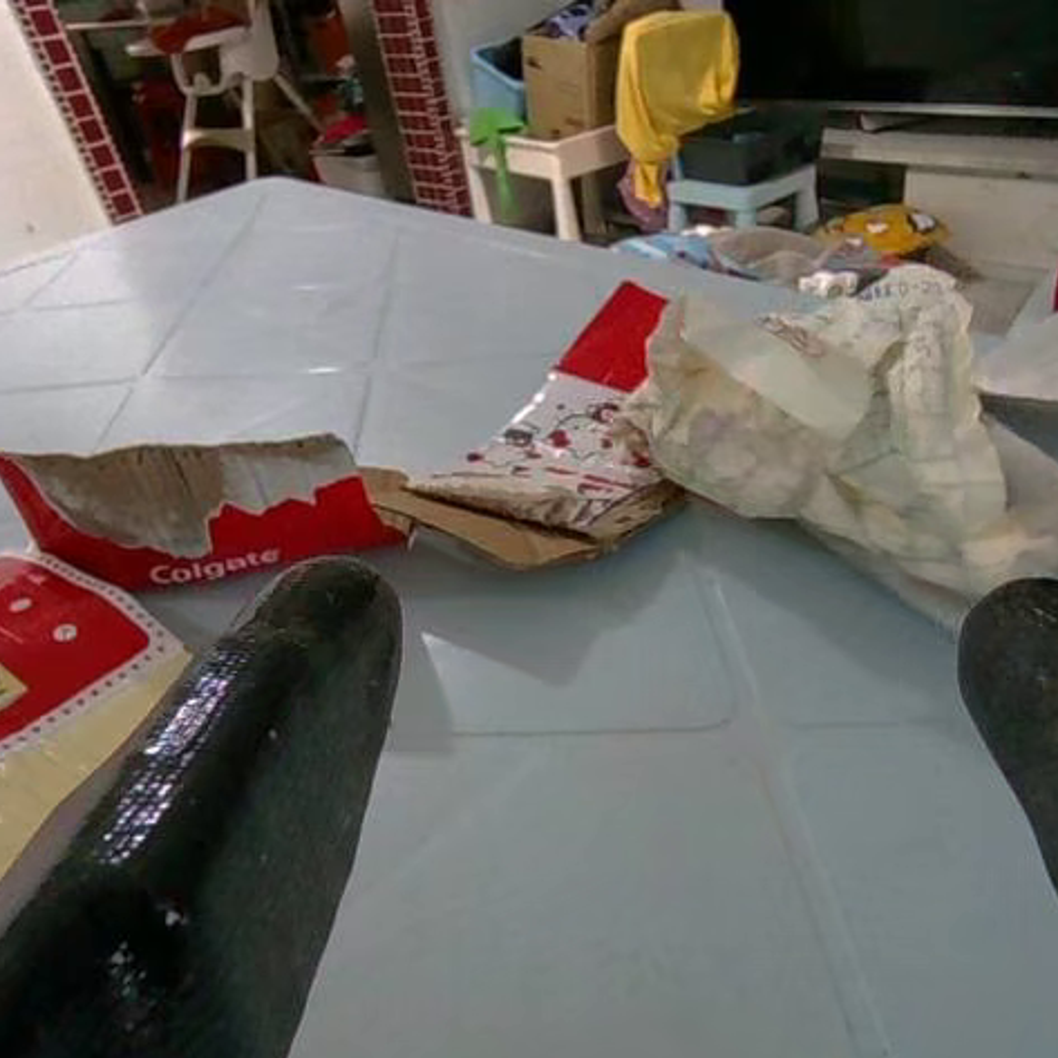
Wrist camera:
- How long is the torn Colgate box, as best you can tell?
[A] 10.8 centimeters
[B] 22.5 centimeters
[C] 5.2 centimeters
- [A] 10.8 centimeters
- Depth estimate for the torn Colgate box, please.
[A] 27.0 centimeters
[B] 55.5 centimeters
[C] 13.1 centimeters
- [A] 27.0 centimeters
